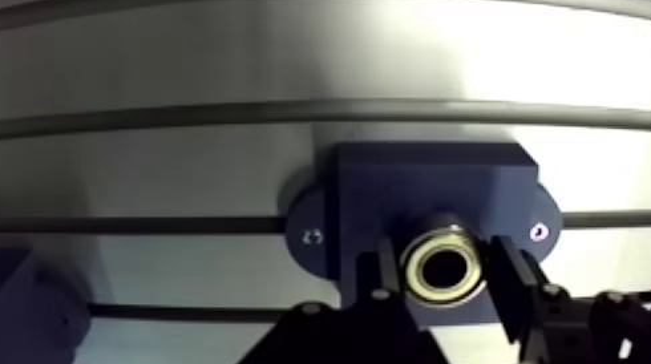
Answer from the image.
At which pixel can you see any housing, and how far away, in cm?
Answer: x=421, y=189, 18.2 cm
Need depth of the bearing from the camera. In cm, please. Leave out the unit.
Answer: 17.7
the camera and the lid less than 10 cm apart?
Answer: Can't see any lid
